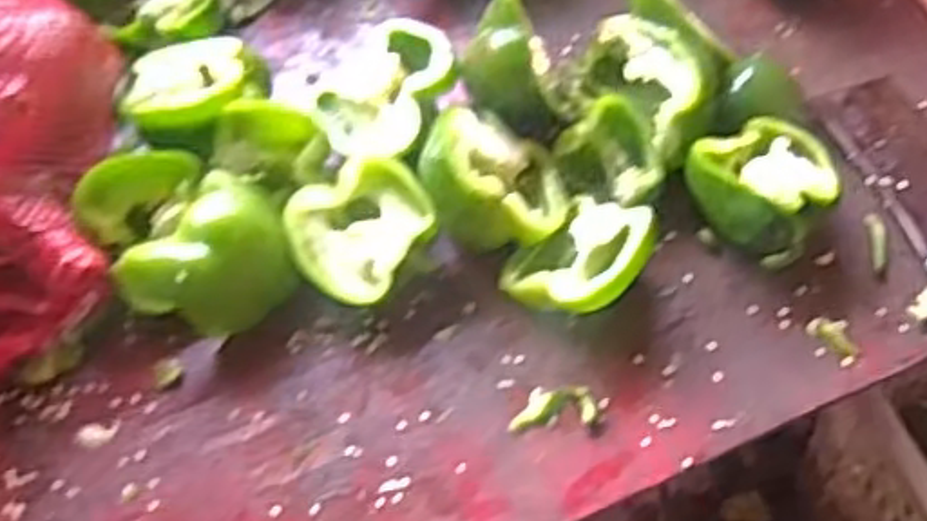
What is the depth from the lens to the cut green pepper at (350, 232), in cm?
58.0
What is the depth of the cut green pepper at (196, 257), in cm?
56.5
